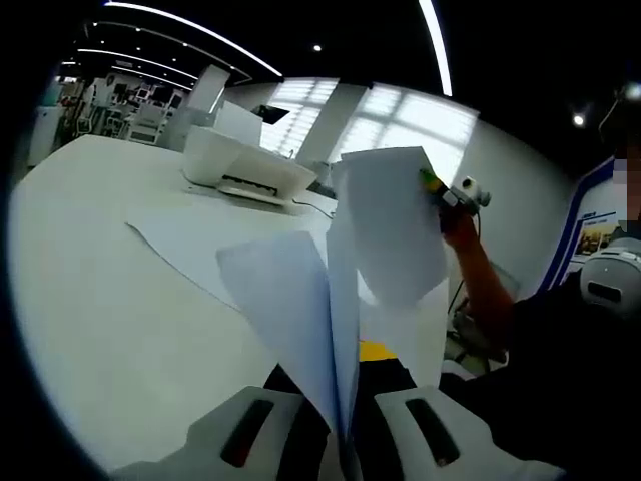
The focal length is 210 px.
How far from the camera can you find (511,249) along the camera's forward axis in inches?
70.65

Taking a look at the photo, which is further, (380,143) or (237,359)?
(380,143)

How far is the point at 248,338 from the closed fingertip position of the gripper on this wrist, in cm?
9.1

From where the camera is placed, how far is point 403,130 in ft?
8.155

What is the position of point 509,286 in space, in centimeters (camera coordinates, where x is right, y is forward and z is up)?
(144.1, 127.1, -37.9)

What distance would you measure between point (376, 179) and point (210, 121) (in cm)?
128.8

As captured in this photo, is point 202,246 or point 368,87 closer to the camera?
point 202,246

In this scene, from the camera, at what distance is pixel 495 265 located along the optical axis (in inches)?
53.51

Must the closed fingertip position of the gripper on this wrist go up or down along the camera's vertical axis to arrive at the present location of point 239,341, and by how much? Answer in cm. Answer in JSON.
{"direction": "down", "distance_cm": 3.6}

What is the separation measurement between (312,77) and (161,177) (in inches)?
163.44

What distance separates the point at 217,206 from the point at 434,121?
286.7cm

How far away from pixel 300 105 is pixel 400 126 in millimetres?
1992

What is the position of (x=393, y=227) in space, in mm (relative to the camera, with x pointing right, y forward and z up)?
(104, 367, 22)

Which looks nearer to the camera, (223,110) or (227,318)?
(227,318)

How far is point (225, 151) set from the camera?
1.421ft

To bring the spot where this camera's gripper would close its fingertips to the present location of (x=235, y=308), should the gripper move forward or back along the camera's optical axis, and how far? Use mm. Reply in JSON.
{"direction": "forward", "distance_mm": 63}

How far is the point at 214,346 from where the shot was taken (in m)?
0.133

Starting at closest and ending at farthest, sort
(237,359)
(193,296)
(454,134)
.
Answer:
(237,359), (193,296), (454,134)

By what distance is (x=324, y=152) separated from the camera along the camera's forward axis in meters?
3.035

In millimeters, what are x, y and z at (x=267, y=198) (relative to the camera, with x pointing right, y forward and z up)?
(-188, 564, 116)

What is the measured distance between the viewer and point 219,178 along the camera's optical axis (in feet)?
1.616

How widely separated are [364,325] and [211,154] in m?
0.487

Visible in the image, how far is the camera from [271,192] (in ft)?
2.345

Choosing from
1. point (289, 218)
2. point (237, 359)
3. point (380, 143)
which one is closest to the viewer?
point (237, 359)

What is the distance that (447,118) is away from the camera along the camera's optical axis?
2174mm

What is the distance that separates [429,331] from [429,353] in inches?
3.03

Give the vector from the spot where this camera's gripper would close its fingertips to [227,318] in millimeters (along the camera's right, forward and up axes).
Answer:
(-98, 46, -22)
